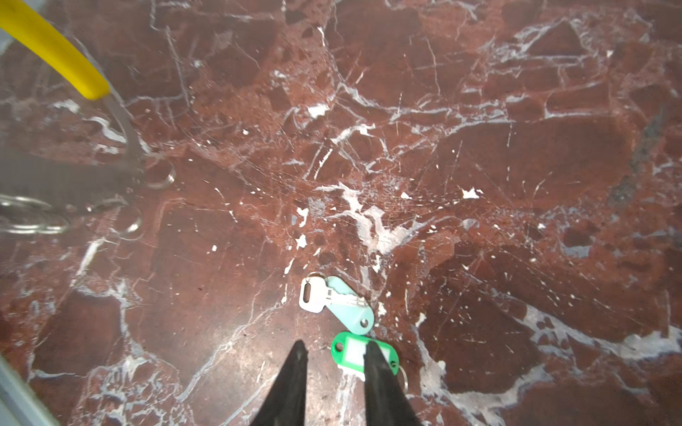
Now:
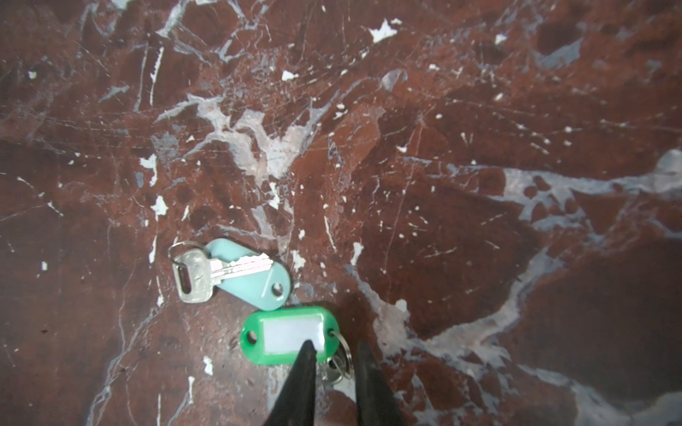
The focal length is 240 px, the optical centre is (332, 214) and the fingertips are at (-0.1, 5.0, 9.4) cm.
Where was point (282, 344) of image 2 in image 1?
[358, 359]
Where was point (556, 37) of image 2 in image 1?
[575, 239]
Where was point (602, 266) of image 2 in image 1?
[578, 390]
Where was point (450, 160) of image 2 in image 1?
[494, 286]
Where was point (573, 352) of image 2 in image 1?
out of view
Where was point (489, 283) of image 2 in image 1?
[502, 372]
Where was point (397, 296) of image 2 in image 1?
[440, 358]
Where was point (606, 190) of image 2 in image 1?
[589, 343]
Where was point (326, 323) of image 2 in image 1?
[391, 357]
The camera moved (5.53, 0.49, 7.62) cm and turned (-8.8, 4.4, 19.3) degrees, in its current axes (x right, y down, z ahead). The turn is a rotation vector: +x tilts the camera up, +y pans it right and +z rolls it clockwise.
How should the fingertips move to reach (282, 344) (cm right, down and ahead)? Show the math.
Same point in image 1: (358, 359)
Lens distortion: small
Without the rotation = (358, 359) rotated by (8.8, -4.4, -19.3) degrees = (375, 300)
Parallax in x = 375 - 282 = 93 px
Pixels from centre = 375 - 332 = 43 px
Depth = (focal length × move right - pixels from centre × move ahead) / parallax = (240 × 5.53 - 43 × 7.62) / 93 = (1327.2 - 327.66) / 93 = 999.54 / 93 = 10.7 cm
Right of the camera ≈ -2.2 cm
Down from the camera ≈ 5.3 cm
Offset = (right, down, depth) - fingertips = (-2.2, 5.3, 10.7) - (-0.1, 5.0, 9.4) = (-2.1, 0.3, 1.3) cm
Is that point where the fingertips would close? maybe
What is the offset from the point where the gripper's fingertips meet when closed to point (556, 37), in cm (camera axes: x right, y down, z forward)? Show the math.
Same point in image 1: (575, 239)
Lens distortion: small, but non-square pixels can throw off triangulation
Estimated depth ≈ 10.3 cm
Right of the camera ≈ 9.6 cm
Down from the camera ≈ -7.1 cm
Offset = (right, down, depth) - fingertips = (9.6, -7.1, 10.3) - (-0.1, 5.0, 9.4) = (9.7, -12.1, 0.9) cm
Is that point where the fingertips would close? no
